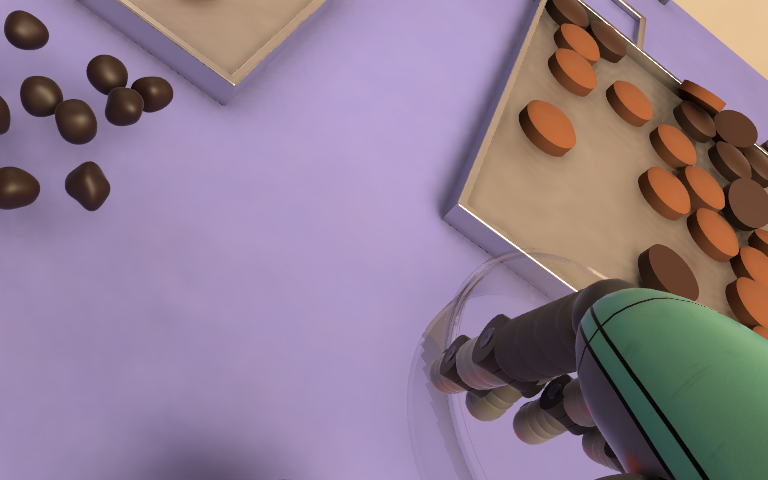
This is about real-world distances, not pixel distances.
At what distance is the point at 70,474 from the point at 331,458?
0.126m

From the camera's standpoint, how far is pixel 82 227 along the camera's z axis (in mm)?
349

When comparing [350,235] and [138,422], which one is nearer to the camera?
[138,422]

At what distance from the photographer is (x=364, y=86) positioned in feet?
1.795

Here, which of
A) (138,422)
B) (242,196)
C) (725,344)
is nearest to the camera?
(725,344)

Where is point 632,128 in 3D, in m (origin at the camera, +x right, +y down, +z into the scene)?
(0.285, -0.128, 0.759)

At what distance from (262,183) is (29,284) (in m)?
0.156

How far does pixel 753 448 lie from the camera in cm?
8.3

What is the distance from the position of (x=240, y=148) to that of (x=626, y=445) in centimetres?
37.2

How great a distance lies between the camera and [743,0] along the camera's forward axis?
1291 mm

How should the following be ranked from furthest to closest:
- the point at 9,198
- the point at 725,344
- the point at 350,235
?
1. the point at 350,235
2. the point at 9,198
3. the point at 725,344

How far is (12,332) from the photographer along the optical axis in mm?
302

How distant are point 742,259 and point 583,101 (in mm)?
234

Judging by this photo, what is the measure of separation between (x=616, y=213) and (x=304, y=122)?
0.323 meters

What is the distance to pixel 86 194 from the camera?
296mm

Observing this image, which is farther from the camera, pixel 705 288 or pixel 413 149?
pixel 705 288

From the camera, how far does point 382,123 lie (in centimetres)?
53.2

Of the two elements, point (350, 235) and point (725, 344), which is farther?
point (350, 235)

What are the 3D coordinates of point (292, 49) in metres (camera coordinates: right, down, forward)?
(-0.072, -0.151, 0.525)

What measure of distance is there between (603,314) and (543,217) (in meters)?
0.451

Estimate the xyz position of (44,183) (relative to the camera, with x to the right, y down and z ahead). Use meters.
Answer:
(-0.180, -0.030, 0.351)

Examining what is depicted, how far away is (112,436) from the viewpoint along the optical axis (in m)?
0.300

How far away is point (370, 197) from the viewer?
476mm
